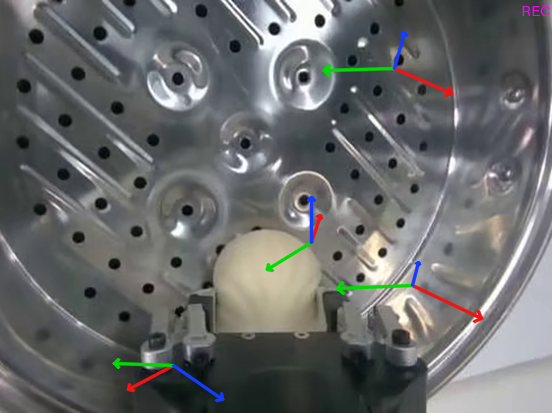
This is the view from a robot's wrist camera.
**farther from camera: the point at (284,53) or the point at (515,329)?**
the point at (515,329)

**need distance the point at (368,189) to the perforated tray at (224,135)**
10.0cm

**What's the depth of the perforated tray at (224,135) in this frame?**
21.4cm

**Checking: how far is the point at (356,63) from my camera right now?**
22.8cm

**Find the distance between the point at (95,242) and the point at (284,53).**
15.2cm

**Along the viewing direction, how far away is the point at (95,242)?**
20.2cm

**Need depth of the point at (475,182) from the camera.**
24.2cm

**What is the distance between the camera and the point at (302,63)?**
21.8cm

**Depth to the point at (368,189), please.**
24.8cm

